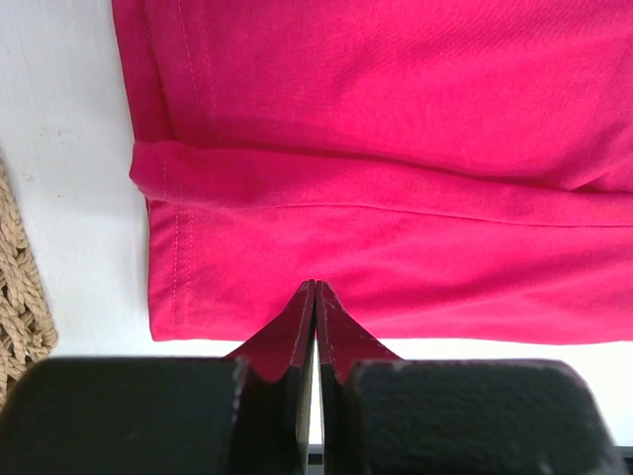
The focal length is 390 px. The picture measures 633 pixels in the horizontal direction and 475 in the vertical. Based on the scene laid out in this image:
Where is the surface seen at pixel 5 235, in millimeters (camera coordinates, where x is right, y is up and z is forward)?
(-142, 4, 173)

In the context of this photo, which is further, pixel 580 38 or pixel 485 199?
pixel 485 199

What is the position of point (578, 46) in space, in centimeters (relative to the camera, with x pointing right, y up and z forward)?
(9.9, 7.5, 14.7)

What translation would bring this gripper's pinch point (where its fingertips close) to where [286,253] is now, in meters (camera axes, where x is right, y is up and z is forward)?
(-0.015, 0.012, 0.054)

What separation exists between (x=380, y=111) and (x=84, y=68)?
11.8cm

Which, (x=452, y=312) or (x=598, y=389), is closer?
(x=452, y=312)

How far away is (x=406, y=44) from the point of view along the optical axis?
14.6 centimetres

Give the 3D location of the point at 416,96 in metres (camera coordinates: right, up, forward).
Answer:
(0.040, 0.059, 0.156)

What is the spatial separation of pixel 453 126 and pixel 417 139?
0.02 meters

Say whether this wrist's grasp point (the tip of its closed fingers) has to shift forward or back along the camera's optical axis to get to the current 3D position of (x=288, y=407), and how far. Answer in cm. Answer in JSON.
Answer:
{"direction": "back", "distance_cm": 10.2}

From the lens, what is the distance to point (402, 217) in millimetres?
187

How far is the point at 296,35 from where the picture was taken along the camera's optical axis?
0.471 ft

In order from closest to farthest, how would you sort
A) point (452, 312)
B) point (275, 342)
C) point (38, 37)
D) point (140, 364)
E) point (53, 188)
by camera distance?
point (140, 364)
point (275, 342)
point (38, 37)
point (53, 188)
point (452, 312)

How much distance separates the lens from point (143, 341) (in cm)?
24.7

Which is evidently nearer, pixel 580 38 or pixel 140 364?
pixel 140 364

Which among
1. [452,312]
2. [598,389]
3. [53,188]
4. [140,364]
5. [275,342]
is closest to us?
[140,364]

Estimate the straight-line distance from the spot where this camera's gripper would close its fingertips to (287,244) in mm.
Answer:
54

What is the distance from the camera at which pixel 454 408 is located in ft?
0.10

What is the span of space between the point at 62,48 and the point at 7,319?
5.00 inches

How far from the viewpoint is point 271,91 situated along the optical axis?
156 mm

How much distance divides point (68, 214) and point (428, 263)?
0.18m

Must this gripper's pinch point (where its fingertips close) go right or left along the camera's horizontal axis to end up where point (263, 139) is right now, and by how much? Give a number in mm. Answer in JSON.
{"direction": "left", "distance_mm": 22}

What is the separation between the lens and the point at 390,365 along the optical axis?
0.03 m

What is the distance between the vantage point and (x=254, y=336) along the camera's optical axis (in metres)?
0.09

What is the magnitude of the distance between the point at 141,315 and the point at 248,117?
0.14 meters

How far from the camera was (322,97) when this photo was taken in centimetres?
15.8

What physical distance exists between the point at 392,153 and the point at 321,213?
0.04 m
